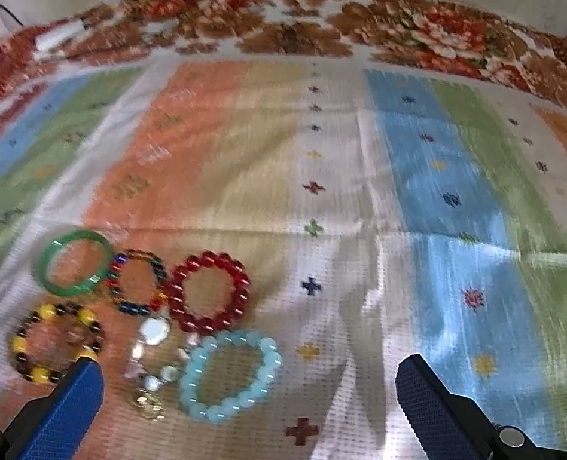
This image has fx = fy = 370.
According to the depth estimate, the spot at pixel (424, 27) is 71 centimetres from the camera.
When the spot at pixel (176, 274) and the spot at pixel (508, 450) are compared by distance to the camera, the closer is the spot at pixel (508, 450).
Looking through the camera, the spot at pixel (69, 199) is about 36 centimetres away.
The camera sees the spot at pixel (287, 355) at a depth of 24 centimetres.
